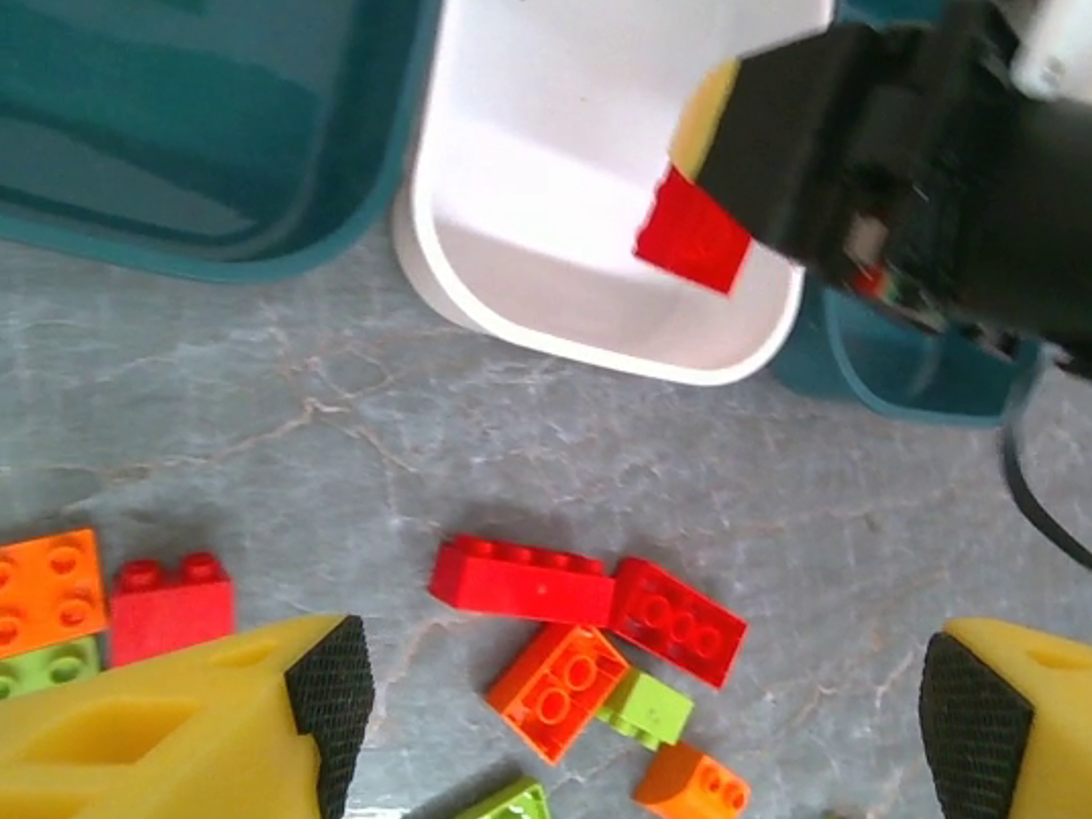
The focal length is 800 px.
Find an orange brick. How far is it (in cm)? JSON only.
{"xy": [45, 579], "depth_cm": 23.5}
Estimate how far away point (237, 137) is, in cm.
27.5
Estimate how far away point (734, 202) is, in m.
0.213
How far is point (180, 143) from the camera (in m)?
0.266
